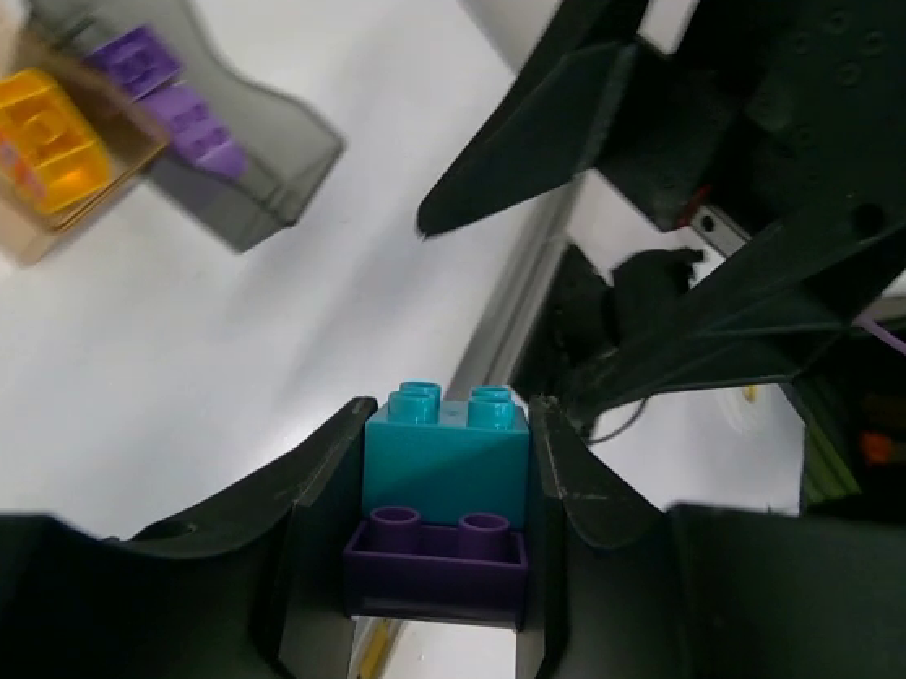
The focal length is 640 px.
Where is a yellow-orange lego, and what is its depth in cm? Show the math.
Location: (25, 119)
Endpoints: (1, 165), (75, 109)
Span in pixels = sqrt((75 - 1)**2 + (165 - 109)**2) = 93 px
True span ~ 4.3 cm
Distance from the camera = focal length * true span / span in pixels = 640 * 4.3 / 93 = 29.6 cm
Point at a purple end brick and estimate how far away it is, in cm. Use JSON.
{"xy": [202, 137], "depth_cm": 35.7}
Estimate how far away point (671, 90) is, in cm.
19.6
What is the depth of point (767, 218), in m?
0.200
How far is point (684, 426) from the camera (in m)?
0.750
